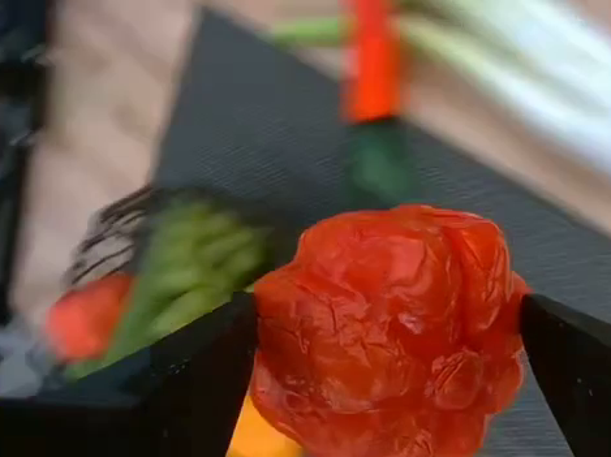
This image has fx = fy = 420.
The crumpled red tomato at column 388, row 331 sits 0.096 m from the camera.
